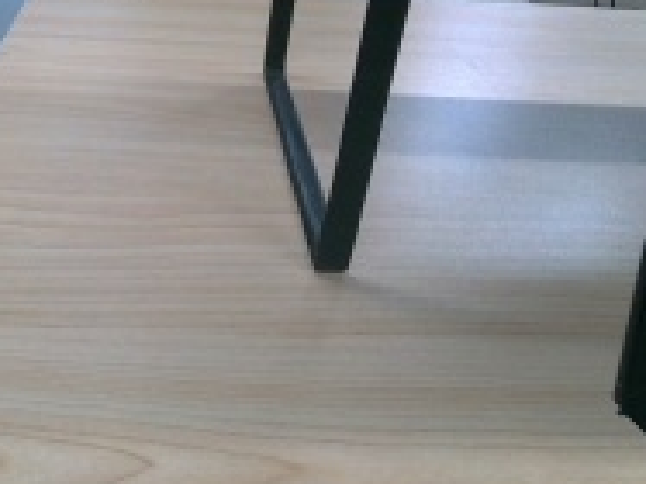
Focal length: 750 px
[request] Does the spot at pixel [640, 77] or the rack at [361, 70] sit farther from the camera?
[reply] the spot at pixel [640, 77]
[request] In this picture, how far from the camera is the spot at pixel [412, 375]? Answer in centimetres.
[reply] around 23.4 cm
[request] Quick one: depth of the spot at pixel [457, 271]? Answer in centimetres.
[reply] around 28.6 cm
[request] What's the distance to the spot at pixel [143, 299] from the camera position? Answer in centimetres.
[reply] around 24.2 cm
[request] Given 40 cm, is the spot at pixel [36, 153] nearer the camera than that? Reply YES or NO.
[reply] YES
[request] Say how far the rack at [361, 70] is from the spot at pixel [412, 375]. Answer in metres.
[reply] around 0.092 m
